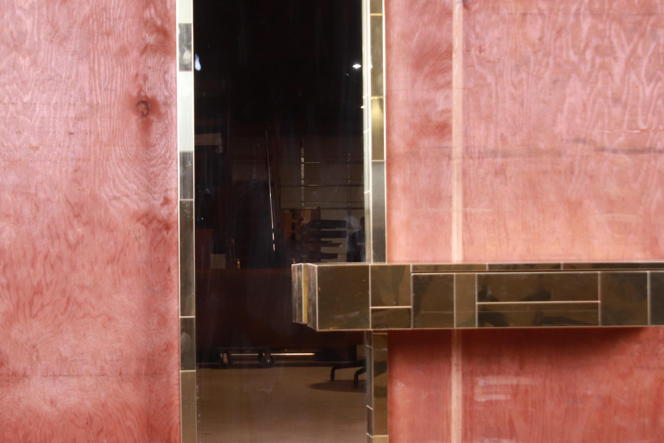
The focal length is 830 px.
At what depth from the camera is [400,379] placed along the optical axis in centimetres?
193

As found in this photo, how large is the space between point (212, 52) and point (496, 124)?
2.21 feet

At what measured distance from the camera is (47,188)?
6.06 feet

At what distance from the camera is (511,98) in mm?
1947

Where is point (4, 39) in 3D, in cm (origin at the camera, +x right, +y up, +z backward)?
(-74, 41, -183)

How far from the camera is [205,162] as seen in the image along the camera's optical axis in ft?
5.99

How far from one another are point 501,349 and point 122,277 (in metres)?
0.89

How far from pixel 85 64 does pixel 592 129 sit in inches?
46.2

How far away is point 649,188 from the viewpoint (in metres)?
1.97

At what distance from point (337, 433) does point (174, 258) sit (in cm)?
53

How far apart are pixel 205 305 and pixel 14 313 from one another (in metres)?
0.43

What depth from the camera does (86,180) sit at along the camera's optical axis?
1852 millimetres

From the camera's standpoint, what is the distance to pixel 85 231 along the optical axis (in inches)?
73.0

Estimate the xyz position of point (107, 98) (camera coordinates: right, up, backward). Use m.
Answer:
(-0.51, 0.28, -1.85)

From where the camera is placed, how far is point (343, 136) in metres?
1.87

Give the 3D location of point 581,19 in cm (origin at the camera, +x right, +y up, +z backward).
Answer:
(58, 47, -195)

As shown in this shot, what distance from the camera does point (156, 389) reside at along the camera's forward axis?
73.8 inches

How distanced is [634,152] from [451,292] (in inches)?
22.4
